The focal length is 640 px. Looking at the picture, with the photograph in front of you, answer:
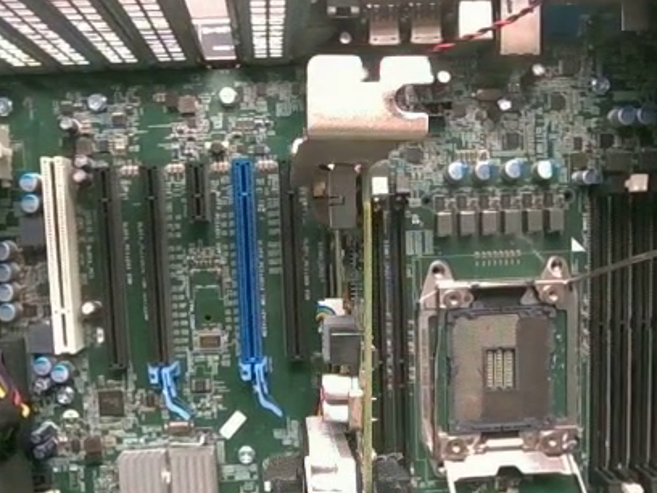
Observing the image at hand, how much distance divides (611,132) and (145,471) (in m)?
0.264

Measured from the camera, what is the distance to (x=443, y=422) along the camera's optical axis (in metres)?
0.297

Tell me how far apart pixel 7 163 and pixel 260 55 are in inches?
4.72

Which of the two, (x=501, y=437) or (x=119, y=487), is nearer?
(x=119, y=487)

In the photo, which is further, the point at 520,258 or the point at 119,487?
the point at 520,258

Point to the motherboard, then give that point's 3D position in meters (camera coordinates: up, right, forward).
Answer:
[189,356], at (-0.051, -0.064, 0.287)

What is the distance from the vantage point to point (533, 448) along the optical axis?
11.68 inches

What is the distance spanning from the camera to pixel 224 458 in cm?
29.0

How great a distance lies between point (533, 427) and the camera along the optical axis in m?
0.300

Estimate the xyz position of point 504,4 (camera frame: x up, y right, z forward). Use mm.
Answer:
(98, 72, 267)

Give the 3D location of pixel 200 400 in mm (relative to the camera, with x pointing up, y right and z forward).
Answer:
(-71, -59, 288)

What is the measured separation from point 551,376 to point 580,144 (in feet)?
0.357

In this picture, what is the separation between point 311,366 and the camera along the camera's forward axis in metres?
0.292

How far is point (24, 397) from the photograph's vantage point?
273 mm

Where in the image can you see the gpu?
(340, 374)

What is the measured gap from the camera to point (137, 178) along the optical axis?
0.926 feet

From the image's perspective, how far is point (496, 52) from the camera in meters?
0.270

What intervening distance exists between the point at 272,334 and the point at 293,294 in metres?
0.022

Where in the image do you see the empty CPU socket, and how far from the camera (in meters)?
(493, 356), 0.299 meters
